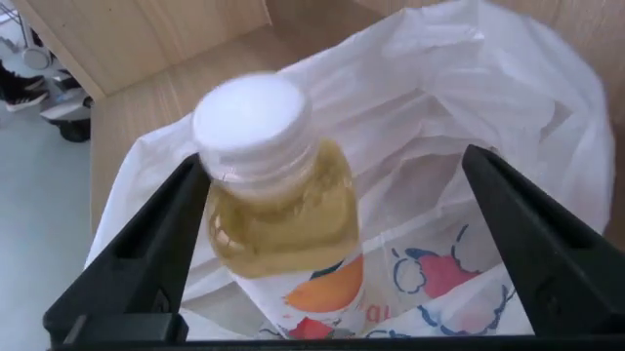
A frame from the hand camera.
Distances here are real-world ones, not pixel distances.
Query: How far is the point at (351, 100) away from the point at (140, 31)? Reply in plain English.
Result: Somewhere around 40.9 cm.
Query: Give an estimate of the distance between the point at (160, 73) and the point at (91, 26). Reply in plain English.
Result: Approximately 10.8 cm.
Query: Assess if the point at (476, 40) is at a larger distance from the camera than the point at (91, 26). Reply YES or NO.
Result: NO
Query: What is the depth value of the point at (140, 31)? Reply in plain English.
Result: 48.7 cm or so.
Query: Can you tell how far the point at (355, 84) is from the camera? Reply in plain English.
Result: I'd estimate 24.6 cm.
